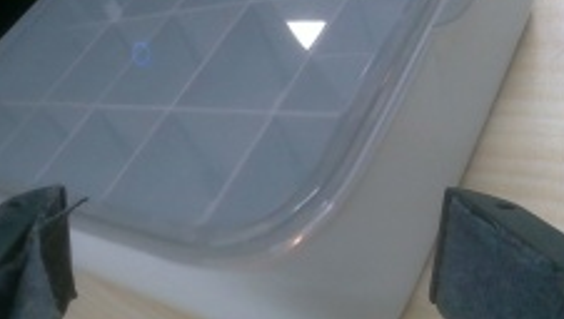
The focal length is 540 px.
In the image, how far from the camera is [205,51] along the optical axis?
26.0 centimetres

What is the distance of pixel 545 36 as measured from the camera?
27.3 centimetres

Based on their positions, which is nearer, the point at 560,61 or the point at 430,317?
the point at 430,317

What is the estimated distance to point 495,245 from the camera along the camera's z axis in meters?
0.082

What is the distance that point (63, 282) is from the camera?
0.089 m

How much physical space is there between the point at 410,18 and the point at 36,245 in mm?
139

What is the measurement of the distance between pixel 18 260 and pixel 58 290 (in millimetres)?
16

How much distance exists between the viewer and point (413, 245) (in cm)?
19.7

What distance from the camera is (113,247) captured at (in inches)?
7.81

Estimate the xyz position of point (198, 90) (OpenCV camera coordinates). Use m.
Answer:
(-0.037, -0.030, 0.238)

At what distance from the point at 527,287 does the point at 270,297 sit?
97 mm

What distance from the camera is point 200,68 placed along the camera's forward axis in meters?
0.252

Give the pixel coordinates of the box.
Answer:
(210,108)

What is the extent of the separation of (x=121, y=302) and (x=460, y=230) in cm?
21.1

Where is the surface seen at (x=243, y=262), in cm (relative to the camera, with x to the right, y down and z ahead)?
(-1.1, 2.8, 14.6)

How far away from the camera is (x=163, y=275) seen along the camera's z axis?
19.5 centimetres

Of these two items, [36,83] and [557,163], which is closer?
[557,163]

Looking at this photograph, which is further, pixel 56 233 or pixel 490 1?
pixel 490 1
